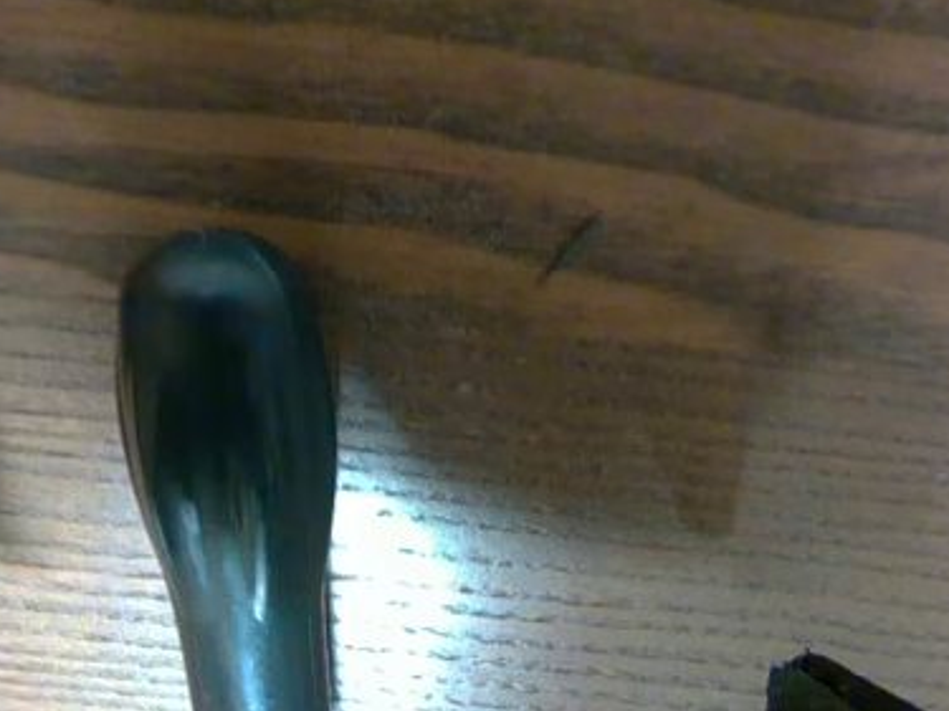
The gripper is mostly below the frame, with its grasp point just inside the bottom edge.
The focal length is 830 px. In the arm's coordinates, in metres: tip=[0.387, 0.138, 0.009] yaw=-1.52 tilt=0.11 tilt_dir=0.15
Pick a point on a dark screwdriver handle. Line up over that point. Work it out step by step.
Dark screwdriver handle: at (231, 555)
Going straight down, the gripper lands at: (365, 595)
Offset right in the picture ≈ -0.015 m
Offset up in the picture ≈ 0.016 m
Picture right, in the arm's axes = (cos(yaw), sin(yaw)) = (cos(-1.52), sin(-1.52)) = (0.051, -0.999)
Picture up, in the arm's axes = (-sin(yaw), cos(yaw)) = (0.999, 0.051)
Move = offset right · picture right + offset up · picture up = -0.015 · (0.051, -0.999) + 0.016 · (0.999, 0.051) = (0.015, 0.016) m
Target = tip + move = (0.387, 0.138) + (0.015, 0.016) = (0.402, 0.154) m
Distance to move = √(0.015² + 0.016²) = 0.022 m
Already lined up (within 0.02 m)? 0.022 ≥ 0.02, so no
